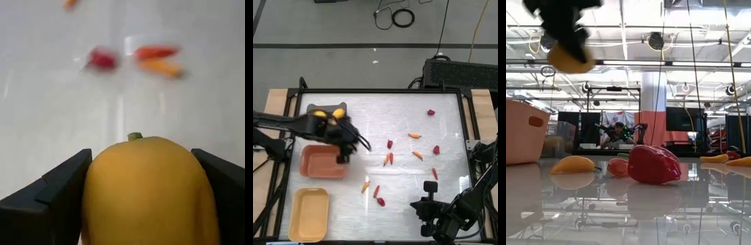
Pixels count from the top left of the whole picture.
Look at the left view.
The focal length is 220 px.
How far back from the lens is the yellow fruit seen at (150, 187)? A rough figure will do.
7 centimetres.
